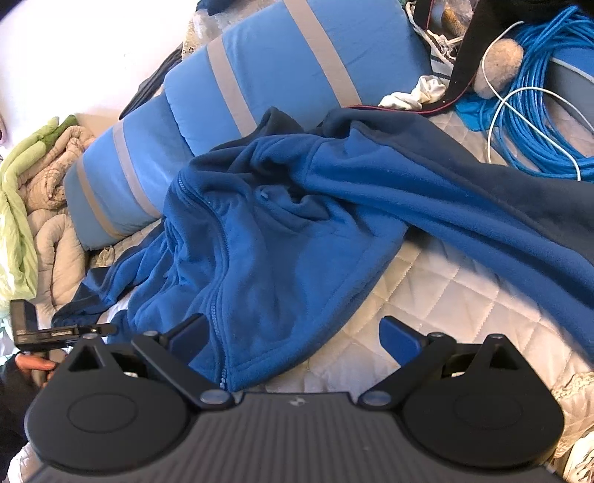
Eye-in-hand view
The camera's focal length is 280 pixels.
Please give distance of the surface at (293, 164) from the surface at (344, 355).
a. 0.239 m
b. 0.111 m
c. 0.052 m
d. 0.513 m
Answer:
a.
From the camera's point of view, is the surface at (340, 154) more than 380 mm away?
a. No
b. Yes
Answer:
a.
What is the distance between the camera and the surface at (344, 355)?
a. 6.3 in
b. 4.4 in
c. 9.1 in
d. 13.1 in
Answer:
c.
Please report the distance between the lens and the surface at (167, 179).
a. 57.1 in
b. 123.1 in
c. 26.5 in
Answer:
c.
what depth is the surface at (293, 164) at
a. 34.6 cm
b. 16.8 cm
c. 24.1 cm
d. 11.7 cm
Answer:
a.
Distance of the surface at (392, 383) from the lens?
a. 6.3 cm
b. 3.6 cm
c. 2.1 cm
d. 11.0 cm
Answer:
a.
